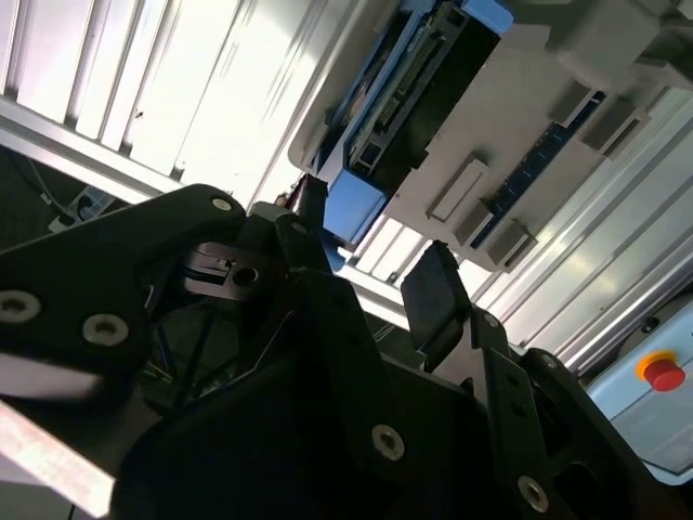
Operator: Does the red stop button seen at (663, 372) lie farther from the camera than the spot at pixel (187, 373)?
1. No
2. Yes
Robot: 1
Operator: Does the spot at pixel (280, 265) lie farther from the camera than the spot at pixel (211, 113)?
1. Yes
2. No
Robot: 2
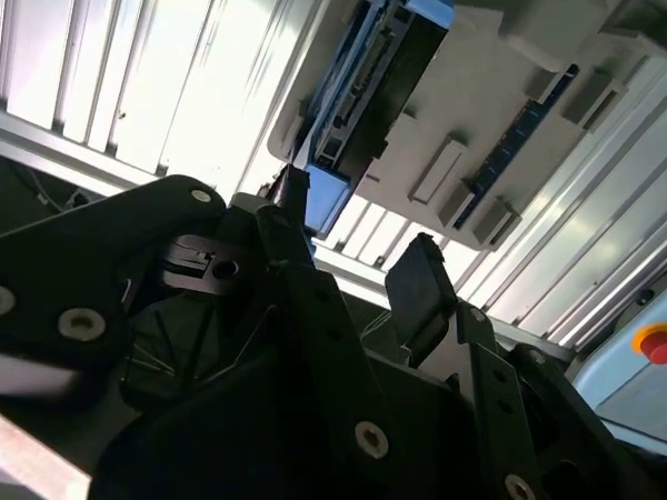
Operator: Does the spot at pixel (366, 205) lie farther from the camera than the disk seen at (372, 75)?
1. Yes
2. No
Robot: 1
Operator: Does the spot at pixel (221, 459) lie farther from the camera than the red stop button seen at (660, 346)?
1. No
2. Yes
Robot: 1
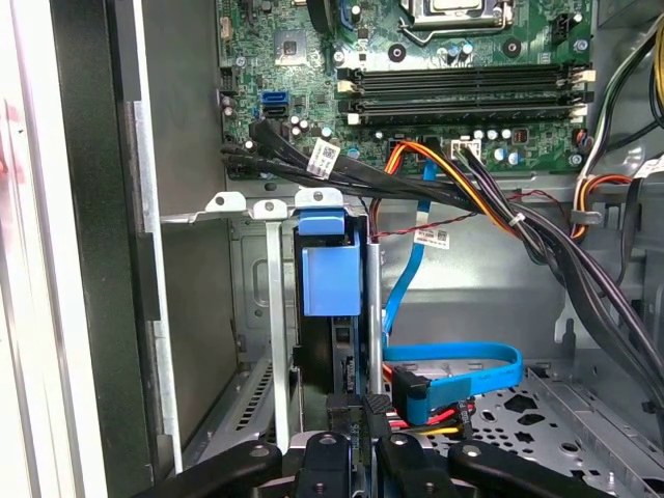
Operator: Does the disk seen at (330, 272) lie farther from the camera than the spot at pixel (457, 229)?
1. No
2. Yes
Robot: 1
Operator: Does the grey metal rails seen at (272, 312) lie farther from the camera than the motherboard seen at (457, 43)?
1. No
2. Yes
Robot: 1
